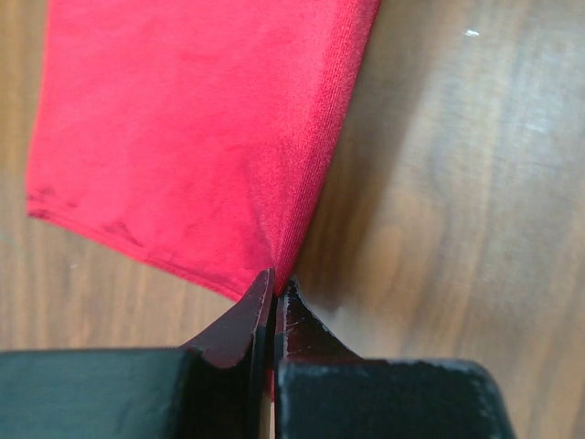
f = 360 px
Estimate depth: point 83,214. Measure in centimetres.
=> 22.0 cm
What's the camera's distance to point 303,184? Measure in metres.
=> 0.170 m
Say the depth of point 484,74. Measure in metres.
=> 0.148 m
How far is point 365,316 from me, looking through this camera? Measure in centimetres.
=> 17.8 cm
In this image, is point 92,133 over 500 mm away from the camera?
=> no
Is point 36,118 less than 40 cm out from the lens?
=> yes
